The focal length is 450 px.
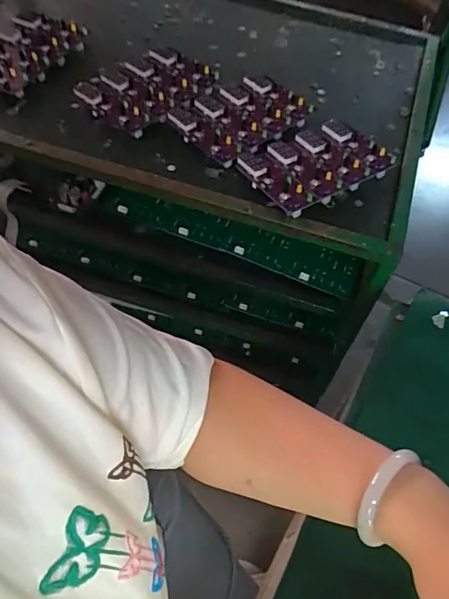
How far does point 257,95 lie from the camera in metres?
0.682

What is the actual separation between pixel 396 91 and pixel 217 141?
1.185 feet

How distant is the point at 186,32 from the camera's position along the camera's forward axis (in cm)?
80.1

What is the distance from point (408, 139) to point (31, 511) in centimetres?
67.0

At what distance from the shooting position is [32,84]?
678 millimetres

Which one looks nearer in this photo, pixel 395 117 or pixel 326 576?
pixel 326 576

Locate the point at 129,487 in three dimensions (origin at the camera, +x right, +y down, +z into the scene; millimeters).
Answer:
(-56, 112, 264)

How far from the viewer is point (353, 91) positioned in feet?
2.449

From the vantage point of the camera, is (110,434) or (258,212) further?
(258,212)

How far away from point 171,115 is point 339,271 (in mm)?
318

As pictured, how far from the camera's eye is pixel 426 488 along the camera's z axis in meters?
0.246

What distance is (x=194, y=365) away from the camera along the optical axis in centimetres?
35.0

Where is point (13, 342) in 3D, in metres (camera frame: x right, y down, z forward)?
(-0.092, 0.019, 0.204)

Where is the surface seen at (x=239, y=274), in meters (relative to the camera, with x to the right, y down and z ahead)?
(0.024, -0.036, 0.679)

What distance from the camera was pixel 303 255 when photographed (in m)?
0.680

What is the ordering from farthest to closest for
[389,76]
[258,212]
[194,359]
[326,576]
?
1. [389,76]
2. [258,212]
3. [326,576]
4. [194,359]

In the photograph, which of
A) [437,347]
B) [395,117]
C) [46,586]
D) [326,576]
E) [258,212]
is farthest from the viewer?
[395,117]

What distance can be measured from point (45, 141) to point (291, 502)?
538 millimetres

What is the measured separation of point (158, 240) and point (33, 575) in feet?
1.782

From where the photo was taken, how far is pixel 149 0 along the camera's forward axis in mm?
869

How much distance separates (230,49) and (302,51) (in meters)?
0.131

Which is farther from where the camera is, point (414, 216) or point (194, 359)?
point (414, 216)

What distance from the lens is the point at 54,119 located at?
0.640m
